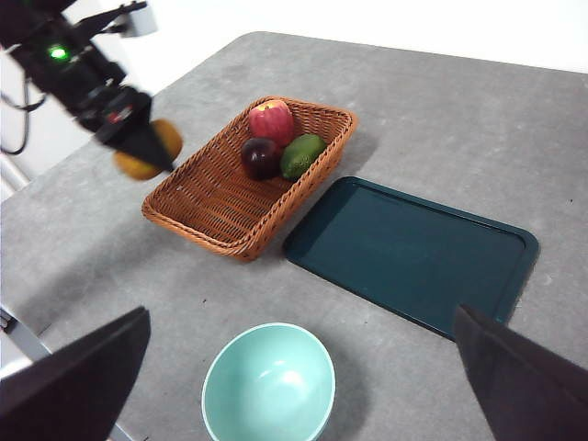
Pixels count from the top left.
[request] From the wrist camera view, how far is the flat dark teal tray @ 412,255 from the fingertips? Roughly is fine.
[reply] Around 15 inches.
